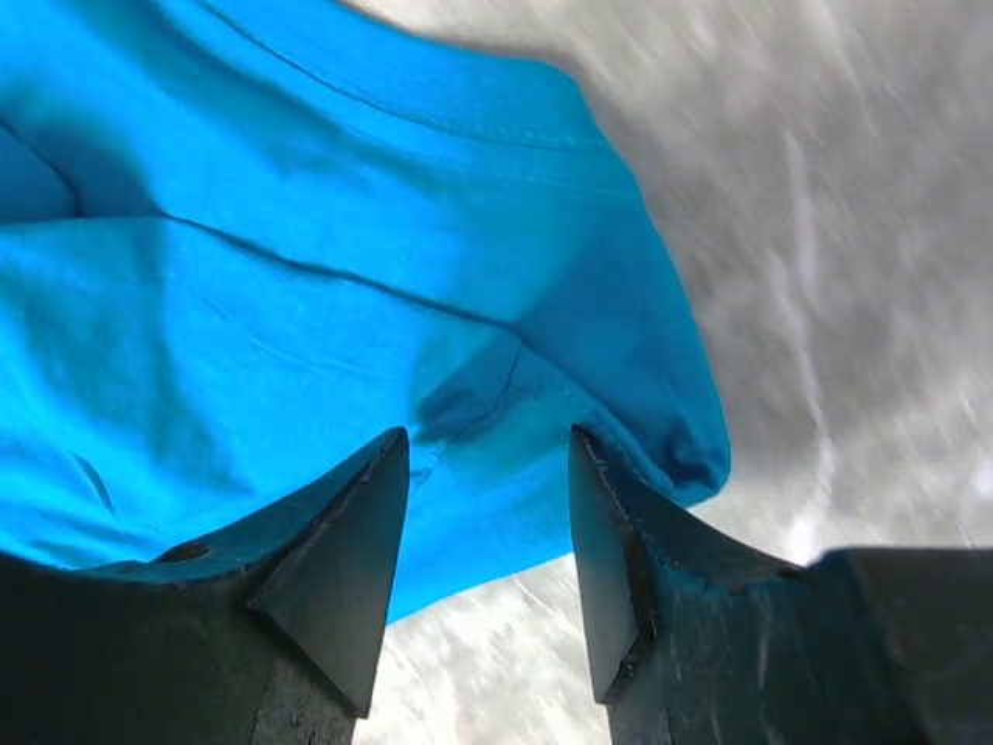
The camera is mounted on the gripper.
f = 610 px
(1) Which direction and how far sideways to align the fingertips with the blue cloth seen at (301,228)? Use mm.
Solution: 43 millimetres left
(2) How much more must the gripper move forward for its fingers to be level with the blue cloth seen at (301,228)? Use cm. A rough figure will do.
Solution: around 3 centimetres
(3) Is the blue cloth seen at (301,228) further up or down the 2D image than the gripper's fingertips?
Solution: up
